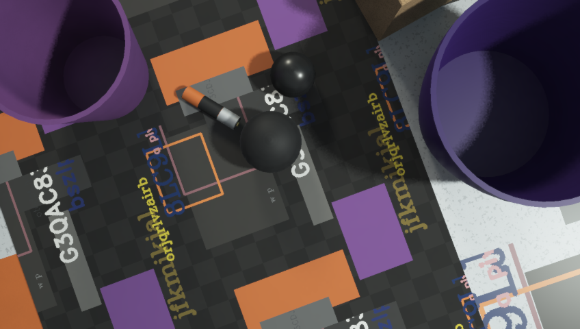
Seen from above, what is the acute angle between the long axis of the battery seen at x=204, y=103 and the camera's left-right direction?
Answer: 31°
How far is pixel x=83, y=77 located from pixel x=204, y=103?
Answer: 91 mm
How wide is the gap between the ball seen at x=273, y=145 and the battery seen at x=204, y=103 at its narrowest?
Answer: 9 mm
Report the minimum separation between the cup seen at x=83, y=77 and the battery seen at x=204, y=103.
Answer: 26 mm
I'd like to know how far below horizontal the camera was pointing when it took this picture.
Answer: 88°
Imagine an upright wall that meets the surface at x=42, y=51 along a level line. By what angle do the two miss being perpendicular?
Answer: 82°
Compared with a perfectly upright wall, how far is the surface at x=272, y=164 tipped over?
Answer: 38°
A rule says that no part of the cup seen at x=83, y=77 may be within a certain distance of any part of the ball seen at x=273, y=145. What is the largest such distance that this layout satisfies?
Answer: 74 mm
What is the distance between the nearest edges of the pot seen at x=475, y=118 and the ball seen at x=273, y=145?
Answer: 80 mm
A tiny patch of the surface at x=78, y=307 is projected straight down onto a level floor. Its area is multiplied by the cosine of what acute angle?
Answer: 0°
